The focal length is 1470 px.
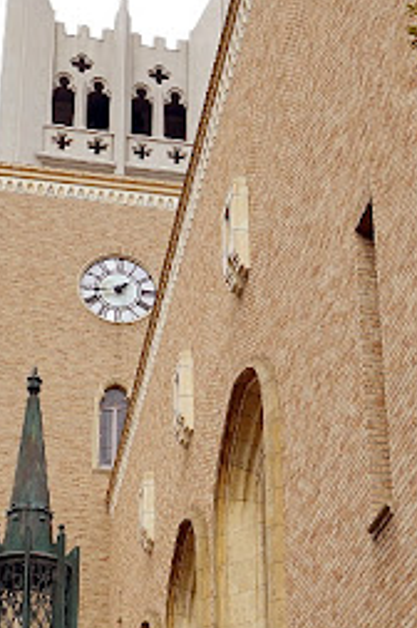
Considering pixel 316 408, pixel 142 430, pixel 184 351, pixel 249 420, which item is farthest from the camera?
pixel 142 430

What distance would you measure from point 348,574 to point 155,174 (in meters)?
25.2

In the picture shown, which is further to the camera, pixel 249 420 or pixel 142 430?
pixel 142 430

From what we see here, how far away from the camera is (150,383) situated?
82.2 feet

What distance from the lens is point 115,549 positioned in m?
28.9

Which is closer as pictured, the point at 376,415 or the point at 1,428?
the point at 376,415

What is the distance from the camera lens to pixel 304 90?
15.1 metres

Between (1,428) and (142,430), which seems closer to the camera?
(142,430)

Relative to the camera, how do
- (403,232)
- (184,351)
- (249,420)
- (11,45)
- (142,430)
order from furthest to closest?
(11,45) > (142,430) > (184,351) > (249,420) > (403,232)

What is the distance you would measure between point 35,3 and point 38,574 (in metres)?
33.3

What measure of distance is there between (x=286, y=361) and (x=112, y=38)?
25.5m

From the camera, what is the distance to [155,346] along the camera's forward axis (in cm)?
2487

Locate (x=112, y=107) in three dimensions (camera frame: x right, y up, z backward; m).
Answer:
(-2.33, 5.04, -37.36)

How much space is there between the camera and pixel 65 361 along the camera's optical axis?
31.4 meters

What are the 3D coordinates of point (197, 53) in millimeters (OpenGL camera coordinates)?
(-259, 6715, -39291)

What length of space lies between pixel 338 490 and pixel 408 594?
222 cm

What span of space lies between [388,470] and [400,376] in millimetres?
970

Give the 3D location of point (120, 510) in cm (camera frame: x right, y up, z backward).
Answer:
(-172, -380, -2854)

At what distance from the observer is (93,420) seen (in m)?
30.8

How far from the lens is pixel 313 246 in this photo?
14053 mm

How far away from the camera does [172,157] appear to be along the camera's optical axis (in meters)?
37.2

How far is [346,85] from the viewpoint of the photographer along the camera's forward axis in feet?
43.7

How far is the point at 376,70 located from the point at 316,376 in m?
2.87
